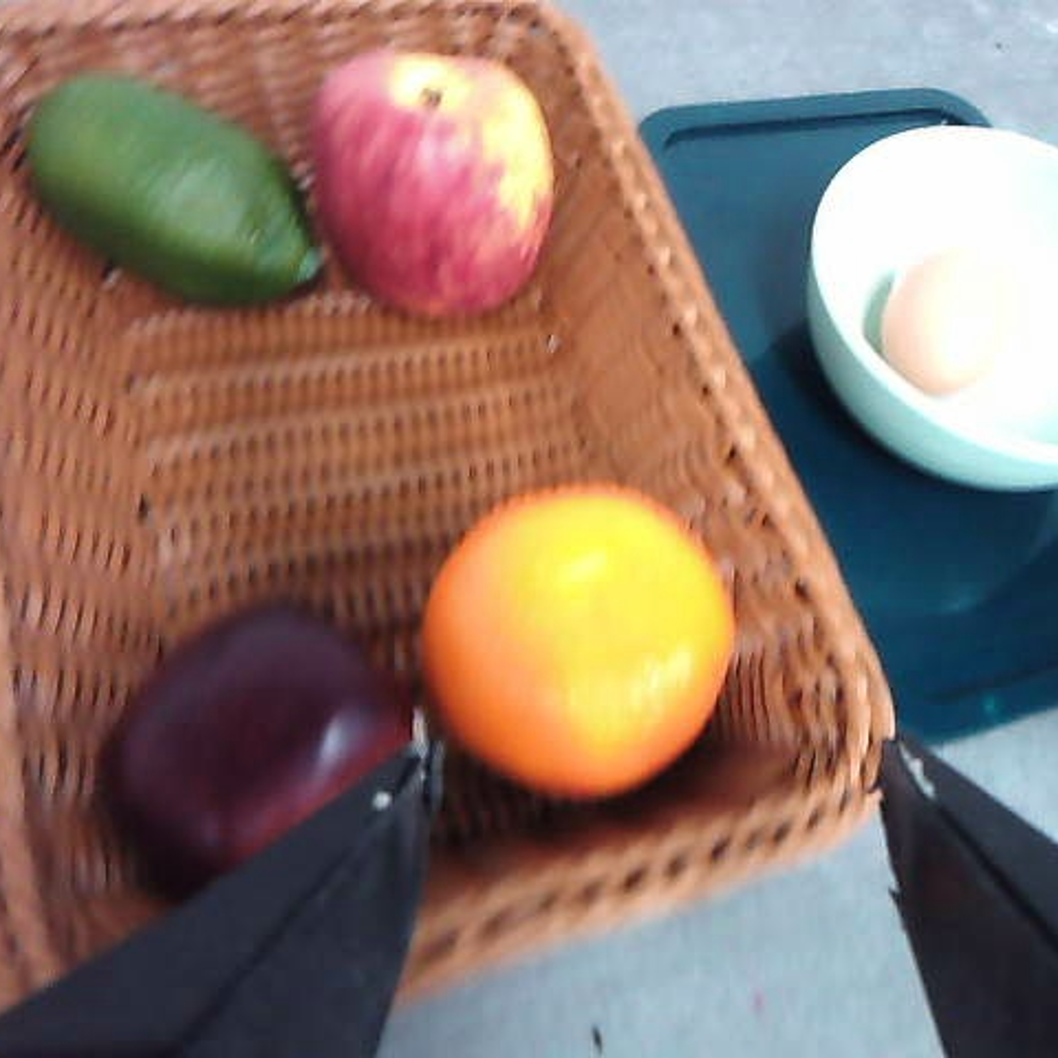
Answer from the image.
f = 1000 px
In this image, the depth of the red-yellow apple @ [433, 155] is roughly 277 mm.
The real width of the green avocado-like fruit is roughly 51 mm.
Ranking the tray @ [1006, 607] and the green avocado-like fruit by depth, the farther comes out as the tray.
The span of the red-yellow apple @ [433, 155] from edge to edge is 67 mm.
